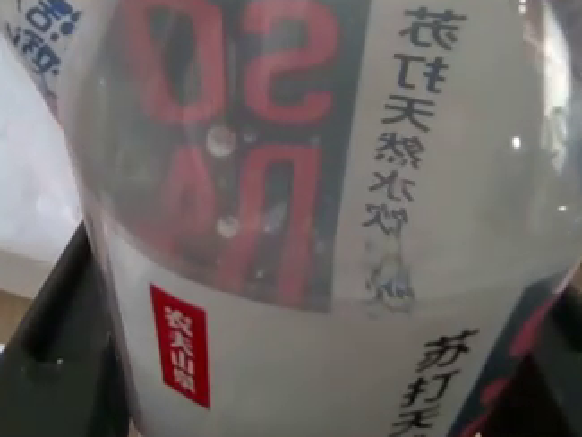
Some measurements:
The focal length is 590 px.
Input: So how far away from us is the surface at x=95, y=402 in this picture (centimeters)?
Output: Around 7.3 cm
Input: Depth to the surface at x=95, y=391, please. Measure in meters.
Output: Around 0.074 m
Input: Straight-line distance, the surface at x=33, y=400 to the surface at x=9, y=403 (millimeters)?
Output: Around 3 mm
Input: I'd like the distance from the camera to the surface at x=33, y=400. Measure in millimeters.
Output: Around 71 mm
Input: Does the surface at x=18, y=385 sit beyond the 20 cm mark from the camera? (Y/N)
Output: N
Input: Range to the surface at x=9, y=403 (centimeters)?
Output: Around 7.0 cm
